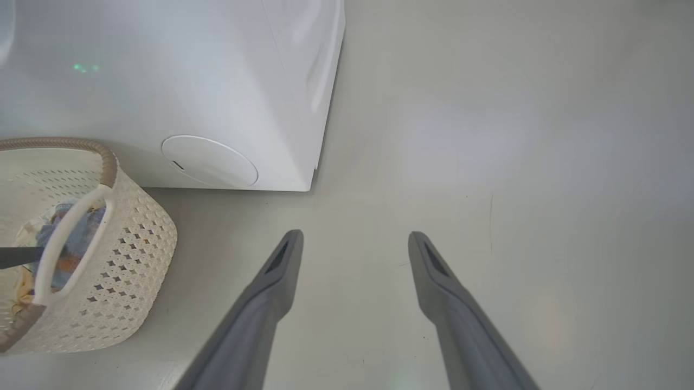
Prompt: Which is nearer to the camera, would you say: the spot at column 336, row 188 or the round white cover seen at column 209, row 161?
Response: round white cover seen at column 209, row 161

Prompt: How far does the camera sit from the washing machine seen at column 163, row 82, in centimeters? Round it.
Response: 20

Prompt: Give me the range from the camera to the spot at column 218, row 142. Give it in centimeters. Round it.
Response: 26

